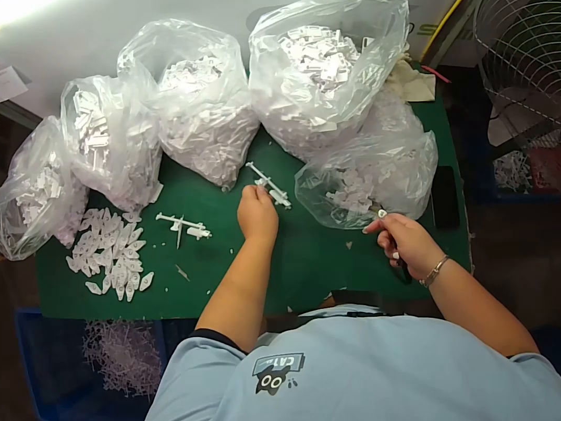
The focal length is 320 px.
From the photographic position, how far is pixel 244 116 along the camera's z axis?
2.173 ft

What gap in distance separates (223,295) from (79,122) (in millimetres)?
498

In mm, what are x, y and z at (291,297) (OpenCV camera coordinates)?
(25, 192, 695)

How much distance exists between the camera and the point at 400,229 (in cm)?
45.0

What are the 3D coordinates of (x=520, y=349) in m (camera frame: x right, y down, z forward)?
(0.330, 0.185, 0.316)

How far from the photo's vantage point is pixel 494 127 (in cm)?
122.2

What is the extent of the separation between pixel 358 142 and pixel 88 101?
57.3 cm

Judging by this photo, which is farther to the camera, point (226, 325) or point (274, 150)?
point (274, 150)

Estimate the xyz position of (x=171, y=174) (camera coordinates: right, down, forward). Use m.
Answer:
(-0.265, -0.090, 0.749)

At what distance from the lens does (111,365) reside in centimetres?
134.6

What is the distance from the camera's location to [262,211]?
1.885ft

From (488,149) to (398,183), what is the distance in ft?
3.161

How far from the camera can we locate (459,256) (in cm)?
67.1

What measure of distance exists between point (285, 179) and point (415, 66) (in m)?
0.487

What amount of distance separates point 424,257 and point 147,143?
0.584 metres

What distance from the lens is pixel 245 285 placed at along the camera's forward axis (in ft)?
1.560

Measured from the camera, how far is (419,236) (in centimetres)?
43.7

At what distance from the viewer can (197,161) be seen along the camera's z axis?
0.687m

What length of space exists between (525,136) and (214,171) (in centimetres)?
91.2
